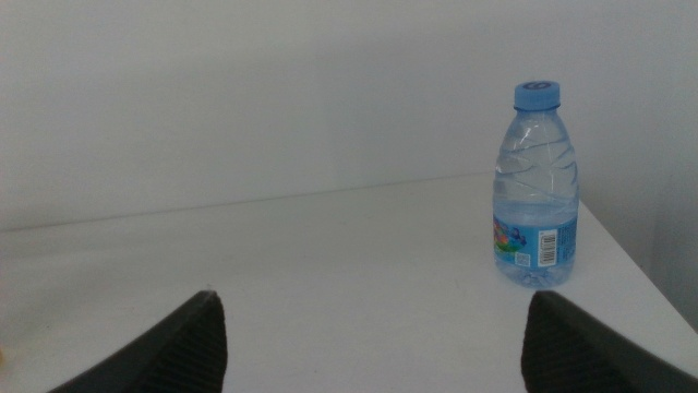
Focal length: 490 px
Guess how far the bottle is from the lens.
[a] 0.222 m
[b] 0.131 m
[c] 0.377 m
[c]

The bottle left of the gripper?
[a] Yes
[b] No
[b]

